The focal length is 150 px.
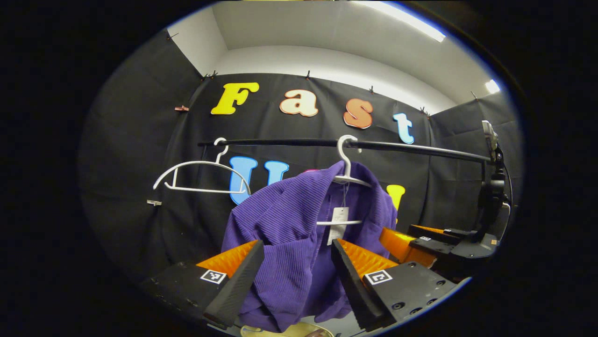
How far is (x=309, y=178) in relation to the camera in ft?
0.778

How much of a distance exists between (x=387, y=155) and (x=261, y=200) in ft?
2.814

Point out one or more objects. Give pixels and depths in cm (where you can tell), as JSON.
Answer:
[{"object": "black clothes rail", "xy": [396, 145], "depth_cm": 23.8}, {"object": "white ceiling", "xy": [327, 37]}]

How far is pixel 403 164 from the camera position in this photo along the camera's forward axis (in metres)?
0.794

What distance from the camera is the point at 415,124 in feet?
2.759

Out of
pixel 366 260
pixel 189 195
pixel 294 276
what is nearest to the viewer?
pixel 366 260

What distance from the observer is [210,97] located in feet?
2.799

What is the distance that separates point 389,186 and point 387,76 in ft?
4.570

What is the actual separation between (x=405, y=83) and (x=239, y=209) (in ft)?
6.391

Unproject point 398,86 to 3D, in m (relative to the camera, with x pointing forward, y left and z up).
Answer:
(1.076, -1.065, 1.035)

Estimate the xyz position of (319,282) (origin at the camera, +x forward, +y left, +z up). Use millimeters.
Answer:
(279, -51, -315)

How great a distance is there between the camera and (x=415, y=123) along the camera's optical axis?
2.761 feet

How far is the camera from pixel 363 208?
293 mm

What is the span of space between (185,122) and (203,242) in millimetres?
969

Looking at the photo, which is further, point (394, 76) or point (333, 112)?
point (394, 76)

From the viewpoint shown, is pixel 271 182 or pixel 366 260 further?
pixel 271 182

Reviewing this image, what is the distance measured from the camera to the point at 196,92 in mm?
860

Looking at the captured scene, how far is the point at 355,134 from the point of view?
32.57 inches
